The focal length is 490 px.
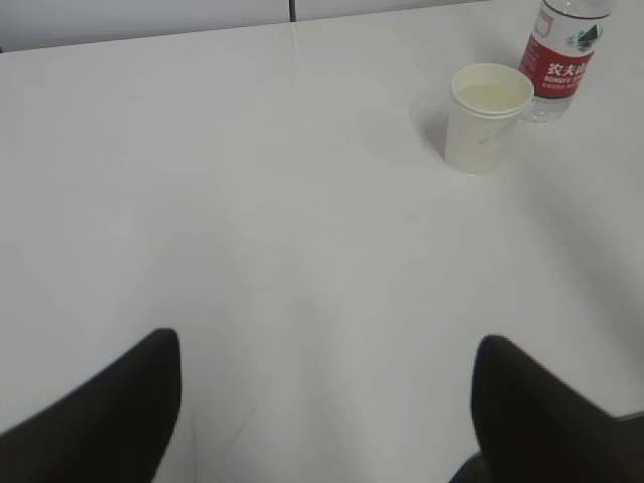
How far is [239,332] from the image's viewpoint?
375 millimetres

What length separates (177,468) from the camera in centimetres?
31.5

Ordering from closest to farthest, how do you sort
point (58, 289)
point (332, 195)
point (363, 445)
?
point (363, 445) → point (58, 289) → point (332, 195)

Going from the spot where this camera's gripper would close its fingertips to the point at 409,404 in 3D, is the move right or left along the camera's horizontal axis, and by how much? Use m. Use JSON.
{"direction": "right", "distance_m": 0.057}

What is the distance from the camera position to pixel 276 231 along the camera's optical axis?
1.438 feet

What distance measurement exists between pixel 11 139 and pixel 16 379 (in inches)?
11.36

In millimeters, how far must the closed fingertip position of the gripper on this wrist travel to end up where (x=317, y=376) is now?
243

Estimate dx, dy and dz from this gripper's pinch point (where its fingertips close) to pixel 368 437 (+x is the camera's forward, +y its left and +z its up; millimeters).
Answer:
(203, -28, -106)

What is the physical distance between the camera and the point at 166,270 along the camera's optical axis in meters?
0.415

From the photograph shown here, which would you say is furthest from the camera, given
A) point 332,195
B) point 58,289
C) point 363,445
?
point 332,195

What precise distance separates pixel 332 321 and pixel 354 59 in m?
0.366

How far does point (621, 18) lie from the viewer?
0.661m

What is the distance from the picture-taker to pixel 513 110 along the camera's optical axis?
40.8 centimetres

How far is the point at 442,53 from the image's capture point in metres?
0.619

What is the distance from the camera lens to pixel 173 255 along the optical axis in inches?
16.72

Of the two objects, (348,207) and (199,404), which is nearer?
(199,404)

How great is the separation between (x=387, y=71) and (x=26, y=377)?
1.567 ft

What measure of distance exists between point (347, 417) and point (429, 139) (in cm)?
29.9

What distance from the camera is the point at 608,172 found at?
1.561ft

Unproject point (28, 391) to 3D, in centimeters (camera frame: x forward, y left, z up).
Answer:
(35.0, 20.6, -11.7)

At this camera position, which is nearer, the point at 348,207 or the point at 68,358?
the point at 68,358

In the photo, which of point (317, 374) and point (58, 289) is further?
point (58, 289)

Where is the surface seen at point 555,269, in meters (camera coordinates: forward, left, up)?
(0.405, -0.190, -0.036)

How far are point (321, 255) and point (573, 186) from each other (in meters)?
0.246

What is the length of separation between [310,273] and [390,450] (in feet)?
0.485

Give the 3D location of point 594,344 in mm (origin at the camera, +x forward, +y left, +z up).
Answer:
(361, -197, -86)

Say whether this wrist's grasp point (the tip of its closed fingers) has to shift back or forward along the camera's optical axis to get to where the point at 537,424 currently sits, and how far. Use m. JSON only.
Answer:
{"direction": "back", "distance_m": 0.031}
